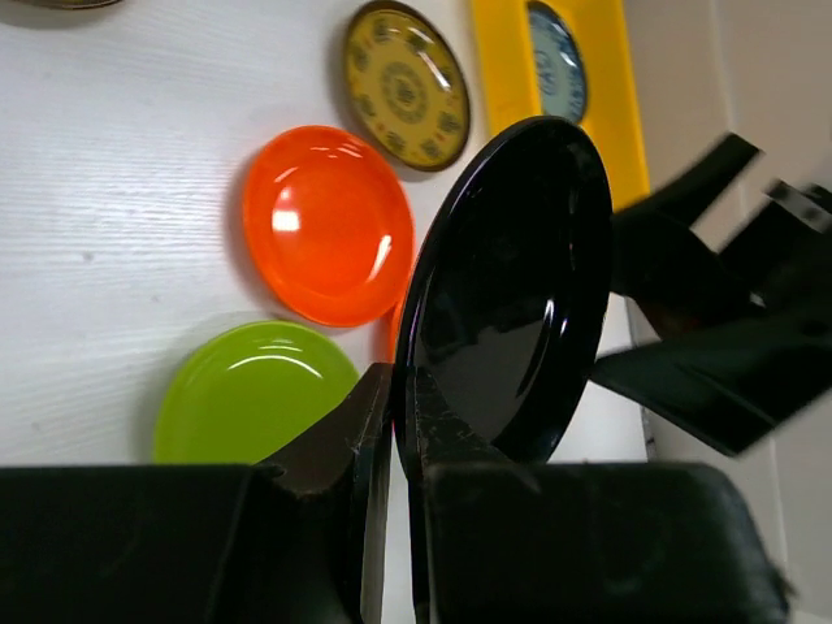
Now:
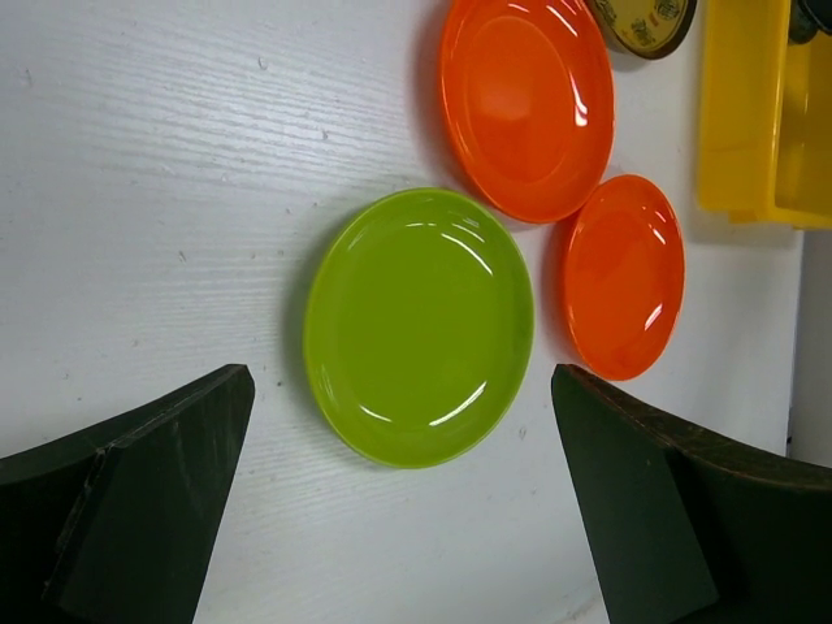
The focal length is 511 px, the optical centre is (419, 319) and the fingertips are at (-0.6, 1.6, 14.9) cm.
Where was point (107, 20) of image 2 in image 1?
out of view
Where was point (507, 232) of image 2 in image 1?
[331, 340]
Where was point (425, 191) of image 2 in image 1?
[248, 326]
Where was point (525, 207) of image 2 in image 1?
[343, 316]
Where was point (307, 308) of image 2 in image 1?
[153, 445]
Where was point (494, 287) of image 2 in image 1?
[326, 386]
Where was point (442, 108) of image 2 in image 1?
[253, 257]
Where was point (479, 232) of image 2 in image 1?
[304, 346]
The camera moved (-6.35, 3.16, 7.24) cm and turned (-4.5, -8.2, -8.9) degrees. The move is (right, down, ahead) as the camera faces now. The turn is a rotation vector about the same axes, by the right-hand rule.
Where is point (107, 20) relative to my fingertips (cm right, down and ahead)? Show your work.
Match in image 1: out of view, so can't triangulate
Depth by eye: about 19.3 cm
Right of the camera: about -12.0 cm
Down from the camera: about -11.5 cm
From the fingertips = (right, down, depth) - fingertips = (-12.0, -11.5, 19.3) - (-0.6, 1.6, 14.9) = (-11.4, -13.1, 4.4) cm
Between the fingers? no
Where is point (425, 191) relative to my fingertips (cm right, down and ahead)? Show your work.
Match in image 1: (248, 326)
Lens distortion: small
Corrected for the turn = (248, 326) rotated by (4.5, 8.2, 8.9) degrees = (329, 266)
Parallax in x = 329 - 425 = -96 px
Pixels from centre = 329 - 419 = -90 px
Depth = (focal length * move right - pixels from centre * move ahead) / parallax = (511 * (-6.35) - (-90) * 7.24) / (-96) = (-3244.85 - (-651.6)) / (-96) = -2593.25 / (-96) = 27.0 cm
Right of the camera = (x - centre x) * depth / focal length = (425 - 419) * 27.0 / 511 = 0.3 cm
Down from the camera = (y - centre y) * depth / focal length = (191 - 319) * 27.0 / 511 = -6.8 cm
From the fingertips = (right, down, depth) - fingertips = (0.3, -6.8, 27.0) - (-0.6, 1.6, 14.9) = (0.9, -8.4, 12.1) cm
Between the fingers? no
